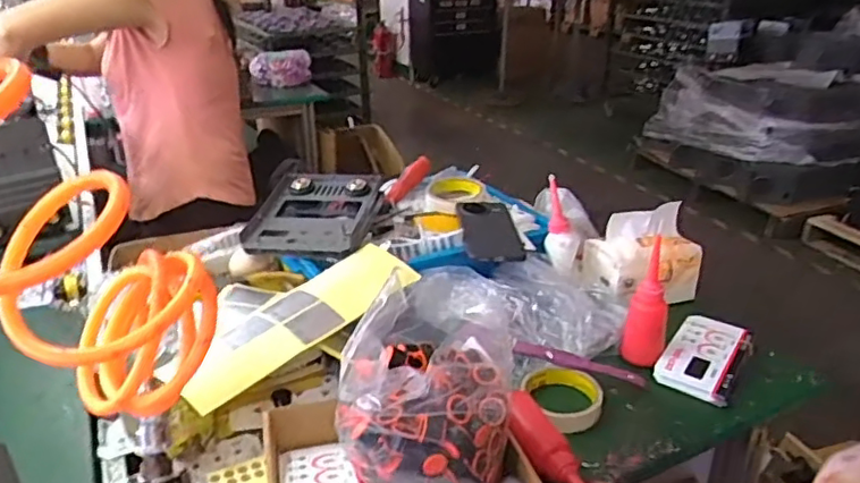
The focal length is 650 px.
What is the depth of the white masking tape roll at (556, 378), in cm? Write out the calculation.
Endpoints: (536, 369), (589, 428)
Physical span ≈ 8.6 cm
Apparent span = sqrt((589 - 536)^2 + (428 - 369)^2) = 79 px
Depth = focal length * physical span / apparent span = 650 * 8.6 / 79 = 70.8 cm
